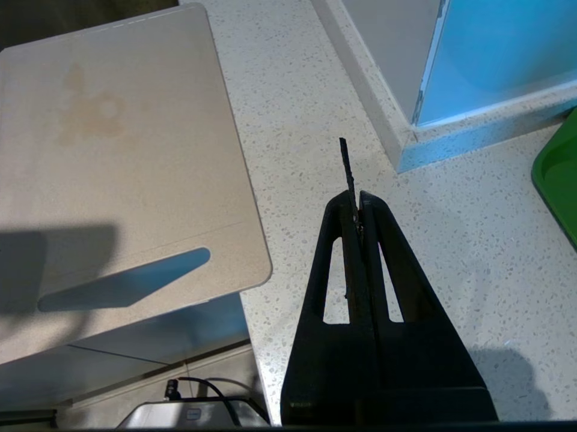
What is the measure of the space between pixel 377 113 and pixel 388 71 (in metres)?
0.039

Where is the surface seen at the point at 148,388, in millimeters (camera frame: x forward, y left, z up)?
(1122, 396, -492)

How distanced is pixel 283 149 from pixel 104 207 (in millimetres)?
180

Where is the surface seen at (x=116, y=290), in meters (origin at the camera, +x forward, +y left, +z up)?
(0.346, 0.148, -0.065)

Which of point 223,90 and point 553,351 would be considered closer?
point 553,351

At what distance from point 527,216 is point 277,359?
0.254 m

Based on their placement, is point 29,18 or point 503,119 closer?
point 503,119

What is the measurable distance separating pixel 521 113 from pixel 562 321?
0.613 feet

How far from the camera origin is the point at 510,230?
0.330 m

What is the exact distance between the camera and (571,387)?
27.2cm

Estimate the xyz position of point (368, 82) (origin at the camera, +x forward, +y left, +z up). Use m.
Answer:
(0.364, -0.076, 0.127)

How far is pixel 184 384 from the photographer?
43.95 inches

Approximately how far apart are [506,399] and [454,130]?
0.225 m

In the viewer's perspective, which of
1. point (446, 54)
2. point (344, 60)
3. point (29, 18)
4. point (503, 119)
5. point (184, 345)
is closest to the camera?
point (446, 54)

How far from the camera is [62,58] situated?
1.546 feet

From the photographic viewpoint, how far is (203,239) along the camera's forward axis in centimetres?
35.5

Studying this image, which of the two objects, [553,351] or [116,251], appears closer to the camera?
[553,351]

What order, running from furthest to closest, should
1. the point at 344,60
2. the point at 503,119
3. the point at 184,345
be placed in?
the point at 184,345 > the point at 344,60 > the point at 503,119

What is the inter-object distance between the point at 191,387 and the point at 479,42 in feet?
3.671

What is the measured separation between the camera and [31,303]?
34.6cm

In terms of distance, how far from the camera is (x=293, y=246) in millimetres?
346

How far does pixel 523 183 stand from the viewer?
0.349 metres

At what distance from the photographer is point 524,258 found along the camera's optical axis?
0.317m
